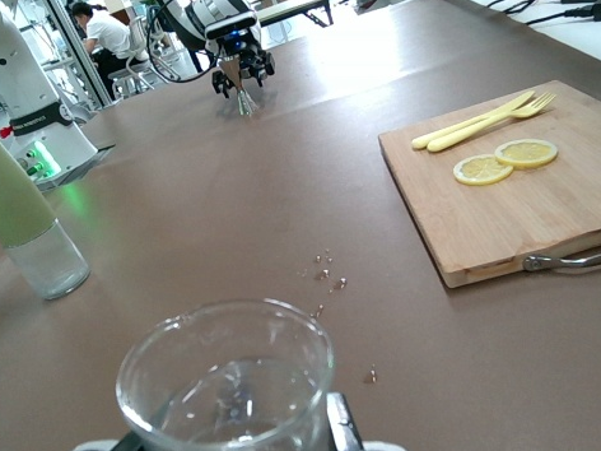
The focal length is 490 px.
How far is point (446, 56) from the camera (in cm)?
92.7
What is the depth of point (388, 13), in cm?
148.1
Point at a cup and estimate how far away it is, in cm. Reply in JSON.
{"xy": [223, 390], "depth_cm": 15.9}
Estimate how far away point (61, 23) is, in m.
1.580
